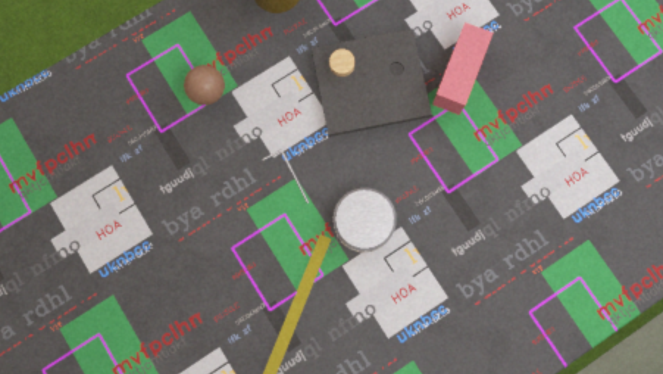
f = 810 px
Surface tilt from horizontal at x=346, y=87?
0°
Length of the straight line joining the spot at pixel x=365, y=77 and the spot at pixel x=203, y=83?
9 inches
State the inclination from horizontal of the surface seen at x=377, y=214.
0°
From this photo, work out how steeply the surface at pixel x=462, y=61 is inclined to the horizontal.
0°
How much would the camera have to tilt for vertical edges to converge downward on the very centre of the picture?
8°
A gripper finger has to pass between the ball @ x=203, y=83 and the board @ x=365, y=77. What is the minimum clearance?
5 inches
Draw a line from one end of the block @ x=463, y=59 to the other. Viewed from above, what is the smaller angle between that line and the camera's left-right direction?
68°
